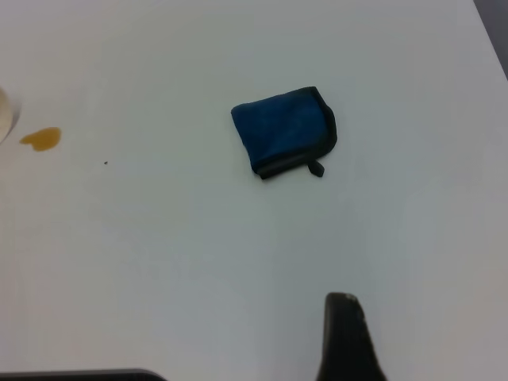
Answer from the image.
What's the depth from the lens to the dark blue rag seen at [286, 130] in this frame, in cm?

around 57.2 cm

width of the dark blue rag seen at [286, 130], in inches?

around 4.4 in

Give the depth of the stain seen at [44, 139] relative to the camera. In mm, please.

around 605 mm

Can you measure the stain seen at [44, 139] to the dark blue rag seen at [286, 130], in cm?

around 30.1 cm

